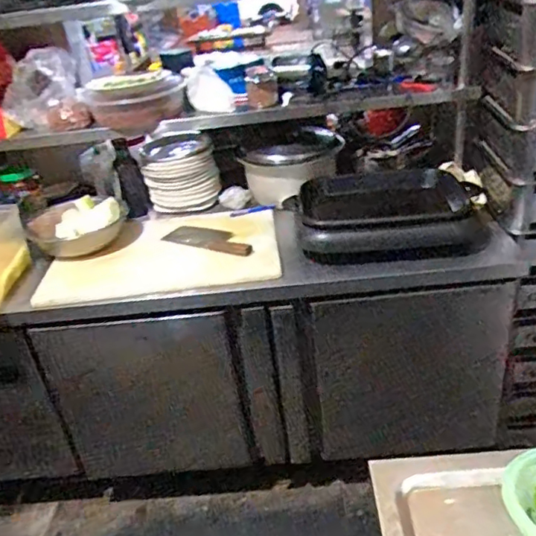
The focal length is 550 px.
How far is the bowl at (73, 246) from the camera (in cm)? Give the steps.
Edges: (26, 235), (125, 218)
Real size ≈ 27.3 cm
Size in the image = √((125 − 26)² + (235 − 218)²) = 100 px
Depth = focal length × real size ÷ size in the image = 550 × 27.3 ÷ 100 = 150.2 cm
